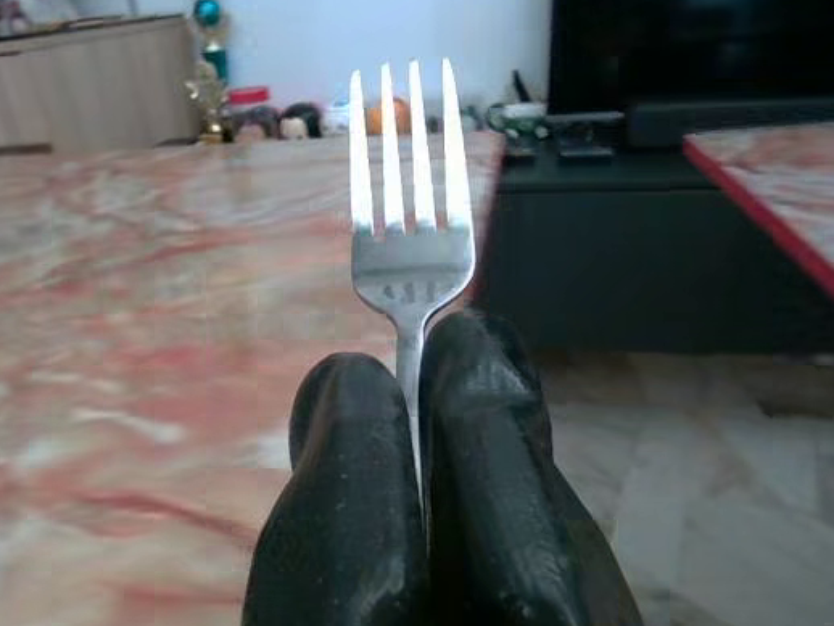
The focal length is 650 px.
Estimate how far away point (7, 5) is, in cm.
128.1
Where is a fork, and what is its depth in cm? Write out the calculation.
Location: (409, 271)
Endpoints: (356, 290), (463, 288)
Span in the image = √((463 - 356)² + (290 - 288)²) = 107 px
Actual span ≈ 2.0 cm
Depth = focal length × actual span / span in the image = 650 × 2.0 / 107 = 12.1 cm
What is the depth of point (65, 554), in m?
0.247
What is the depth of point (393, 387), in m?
0.090
